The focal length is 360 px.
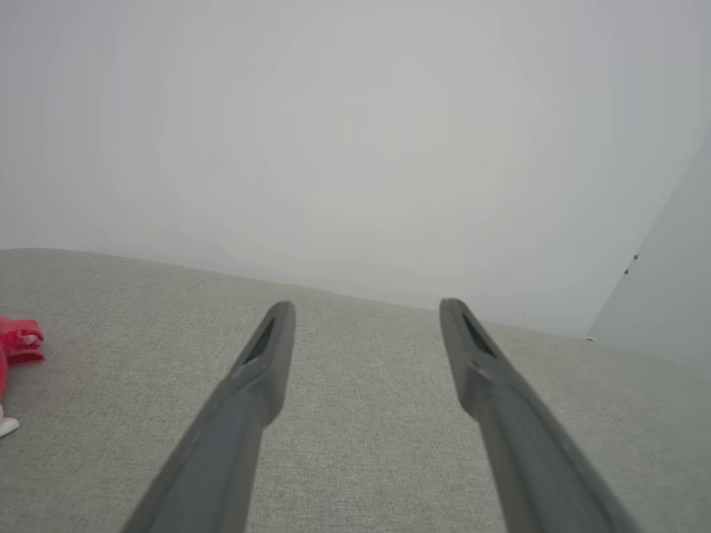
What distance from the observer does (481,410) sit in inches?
2.96

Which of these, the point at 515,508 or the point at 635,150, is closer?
the point at 515,508

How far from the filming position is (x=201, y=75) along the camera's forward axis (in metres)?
0.52

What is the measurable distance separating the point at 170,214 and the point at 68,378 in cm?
37.8

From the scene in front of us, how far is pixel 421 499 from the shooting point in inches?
9.28

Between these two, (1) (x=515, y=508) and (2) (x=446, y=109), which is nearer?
(1) (x=515, y=508)

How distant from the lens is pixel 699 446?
35.7 cm

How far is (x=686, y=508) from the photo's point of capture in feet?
0.90

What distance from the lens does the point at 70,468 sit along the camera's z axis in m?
0.21

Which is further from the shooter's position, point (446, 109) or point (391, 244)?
point (391, 244)

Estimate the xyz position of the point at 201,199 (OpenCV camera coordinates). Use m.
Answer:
(-0.245, -0.106, 0.590)

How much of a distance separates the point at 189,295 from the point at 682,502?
1.692 ft

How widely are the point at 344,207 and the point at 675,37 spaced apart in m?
0.61

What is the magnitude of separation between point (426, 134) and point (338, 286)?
0.986 ft

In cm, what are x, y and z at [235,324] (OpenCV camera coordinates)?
(-12.1, 5.9, 36.9)

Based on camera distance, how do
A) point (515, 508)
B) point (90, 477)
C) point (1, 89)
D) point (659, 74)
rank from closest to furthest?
1. point (515, 508)
2. point (90, 477)
3. point (1, 89)
4. point (659, 74)

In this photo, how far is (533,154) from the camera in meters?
0.61

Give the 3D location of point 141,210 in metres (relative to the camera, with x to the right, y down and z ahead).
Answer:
(-0.338, -0.088, 0.588)

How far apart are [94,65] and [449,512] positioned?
66.9 cm

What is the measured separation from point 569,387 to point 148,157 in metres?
0.66

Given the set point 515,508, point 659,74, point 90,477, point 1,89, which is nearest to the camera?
point 515,508

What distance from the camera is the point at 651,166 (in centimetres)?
64.0

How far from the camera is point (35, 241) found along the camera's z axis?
593mm
